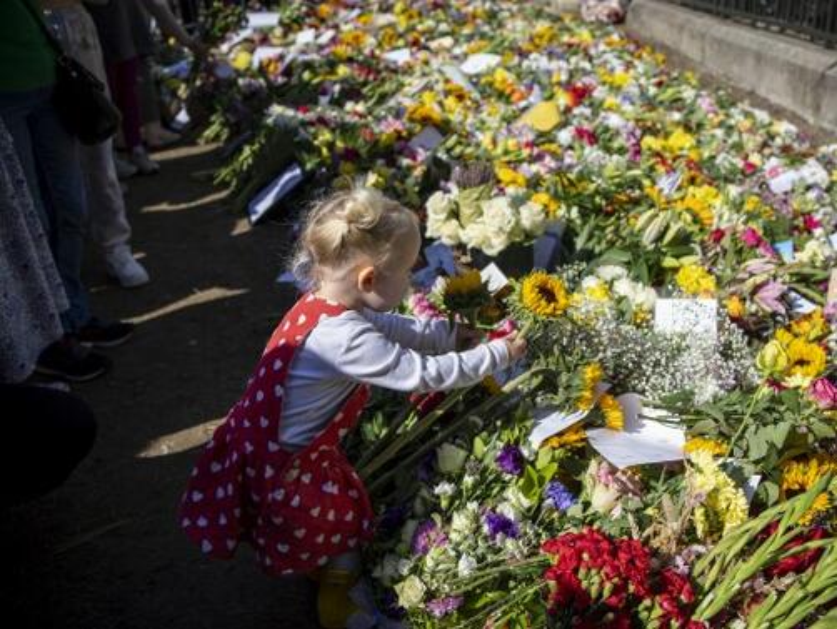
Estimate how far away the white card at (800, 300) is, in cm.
276.3
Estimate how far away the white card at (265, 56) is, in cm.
660.0
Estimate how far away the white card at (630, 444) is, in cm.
211.7
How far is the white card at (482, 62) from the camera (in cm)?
598.0
